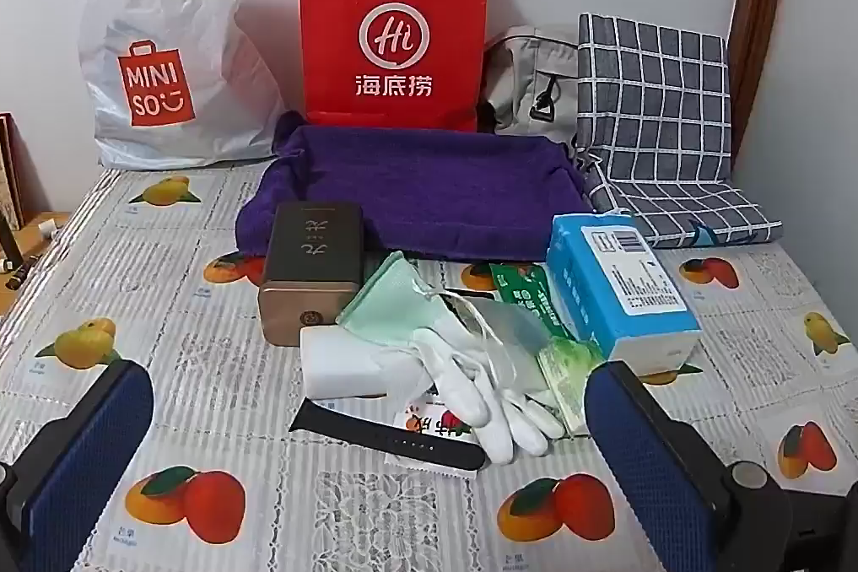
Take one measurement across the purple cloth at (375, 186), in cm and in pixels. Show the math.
Actual size ≈ 36.0 cm
Edge pixels: (261, 183), (584, 193)
Size in pixels = √((584 − 261)² + (193 − 183)²) = 323 px
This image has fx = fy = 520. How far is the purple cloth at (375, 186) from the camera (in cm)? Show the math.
Depth = focal length × actual size ÷ size in pixels = 520 × 36.0 ÷ 323 = 58.0 cm
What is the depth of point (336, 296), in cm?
38.4
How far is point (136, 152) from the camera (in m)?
0.619
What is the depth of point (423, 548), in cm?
27.4
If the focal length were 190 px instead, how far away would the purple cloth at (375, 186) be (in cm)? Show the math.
Depth = focal length × actual size ÷ size in pixels = 190 × 36.0 ÷ 323 = 21.2 cm
